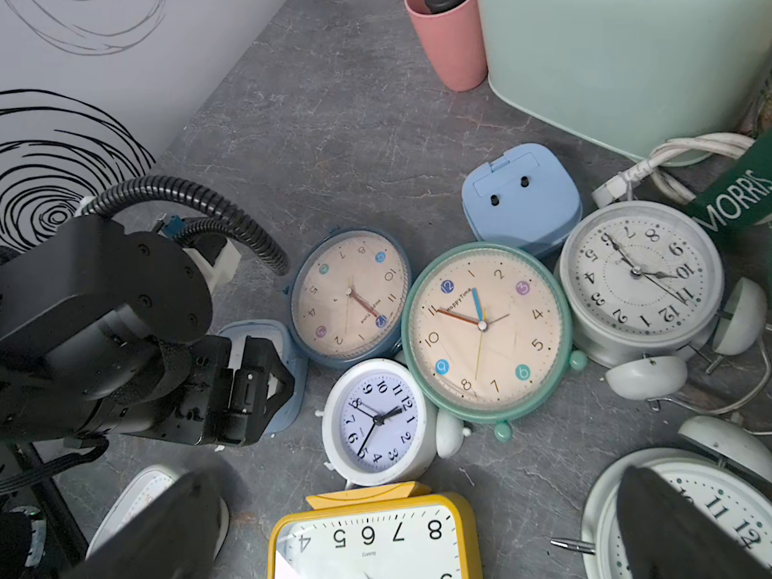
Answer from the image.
Query: Taking horizontal pixel position as a number rising toward the right, does the clock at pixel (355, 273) score higher than the toaster?
1) no
2) yes
Result: 1
Query: If arms enter from the left and right edges of the photo and the nearer arm always does the grasp, should the right arm take the toaster?
1) yes
2) no
Result: 1
Query: With y measured downward from the top of the image, whose center has the lower y number, the toaster or the clock?
1) the toaster
2) the clock
Result: 1
Query: Someone who gets it wrong says the clock is on which side of the gripper in the camera view, right or left?
1) right
2) left
Result: 1
